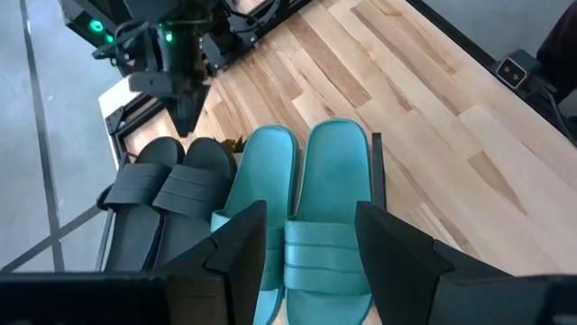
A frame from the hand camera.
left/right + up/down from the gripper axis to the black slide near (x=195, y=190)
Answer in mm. To line the gripper up with the black slide near (x=195, y=190) in its own frame, it should move 141 millimetres left and 112 millimetres down.
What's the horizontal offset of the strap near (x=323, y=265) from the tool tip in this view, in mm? The TCP must translate sideways to align with the strap near (x=323, y=265), by 24 millimetres right.
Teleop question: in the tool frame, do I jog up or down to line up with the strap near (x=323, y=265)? To aim directly at the strap near (x=323, y=265), the end effector must shift, in its own frame, down.
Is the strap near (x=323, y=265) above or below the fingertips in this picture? In the picture, the strap near (x=323, y=265) is below the fingertips.
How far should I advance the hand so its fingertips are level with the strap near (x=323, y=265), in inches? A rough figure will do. The remaining forward travel before the fingers are even with the strap near (x=323, y=265) is 6 inches.
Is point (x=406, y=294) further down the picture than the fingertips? Yes.
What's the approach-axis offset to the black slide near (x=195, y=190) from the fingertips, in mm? The approach-axis offset between the TCP and the black slide near (x=195, y=190) is 264 millimetres.
